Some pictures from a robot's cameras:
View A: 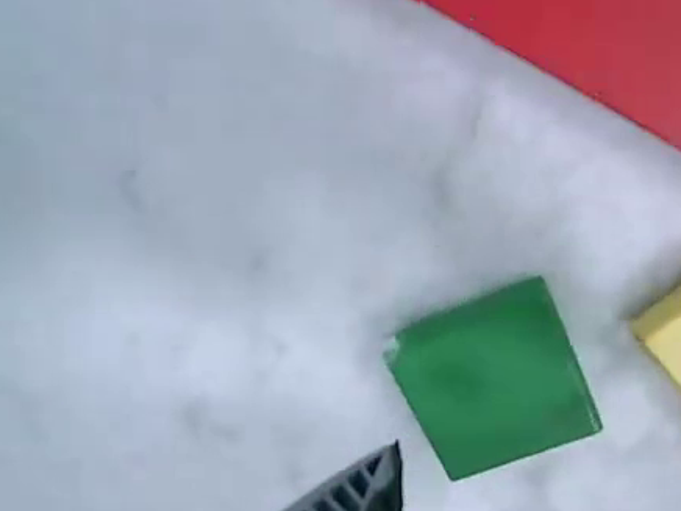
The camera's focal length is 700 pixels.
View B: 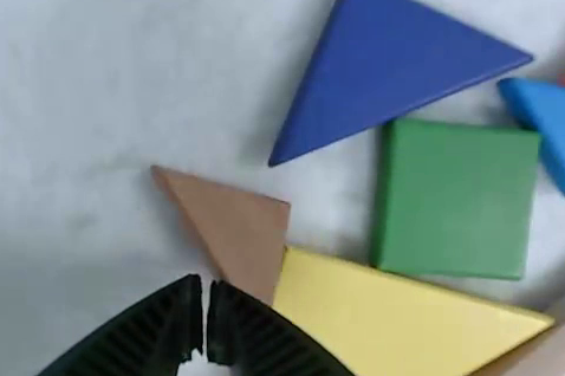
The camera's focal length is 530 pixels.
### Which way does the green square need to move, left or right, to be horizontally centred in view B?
left

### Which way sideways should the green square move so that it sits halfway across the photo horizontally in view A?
left

